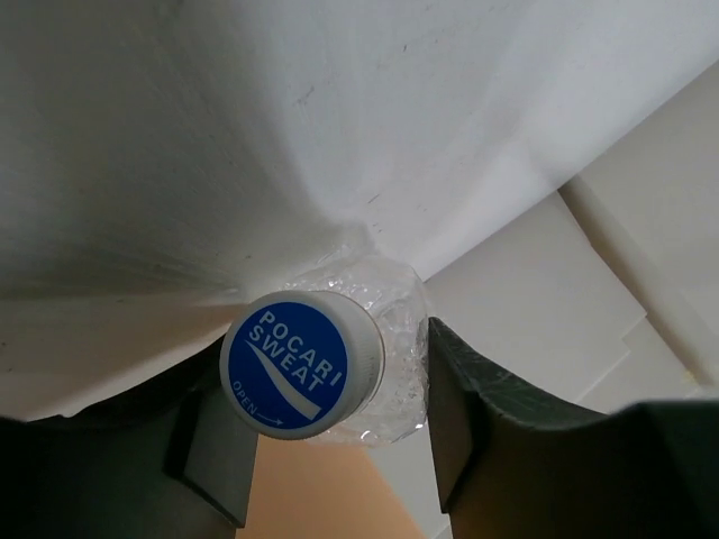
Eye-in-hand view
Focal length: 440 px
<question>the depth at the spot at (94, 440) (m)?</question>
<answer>It's about 0.052 meters away.</answer>
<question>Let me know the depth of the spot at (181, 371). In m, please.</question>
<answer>Around 0.095 meters.</answer>
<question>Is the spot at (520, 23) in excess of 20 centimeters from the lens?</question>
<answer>No.</answer>
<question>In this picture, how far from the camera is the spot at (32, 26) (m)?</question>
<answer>Looks like 0.034 meters.</answer>
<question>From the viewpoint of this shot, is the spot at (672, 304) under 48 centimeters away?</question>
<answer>No.</answer>
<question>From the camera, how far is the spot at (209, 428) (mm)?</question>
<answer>About 89 millimeters from the camera.</answer>
